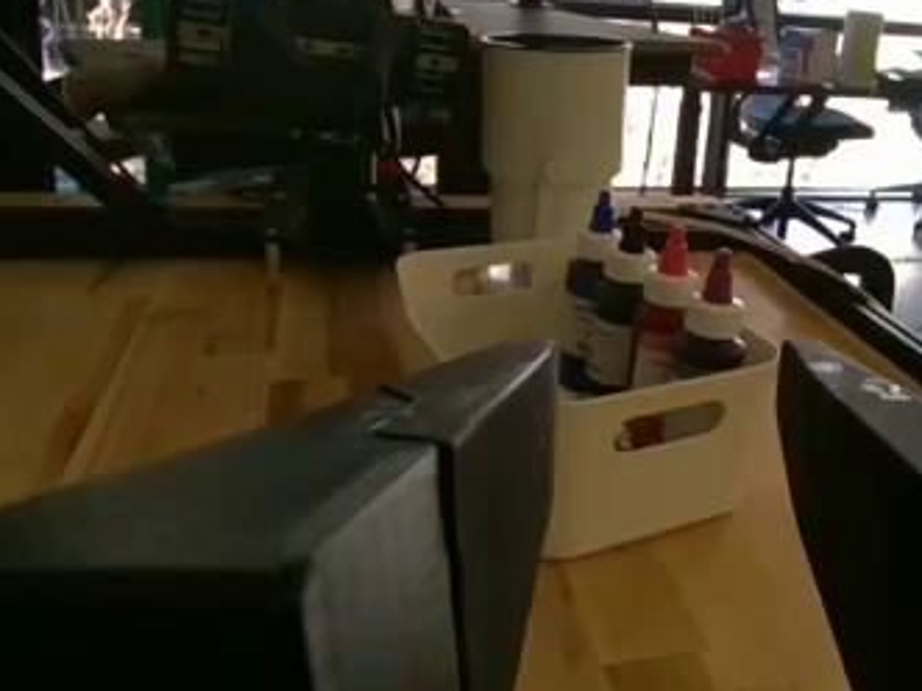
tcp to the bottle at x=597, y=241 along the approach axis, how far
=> 40.1 cm
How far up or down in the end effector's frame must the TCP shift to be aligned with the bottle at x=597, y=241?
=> down: 14.4 cm
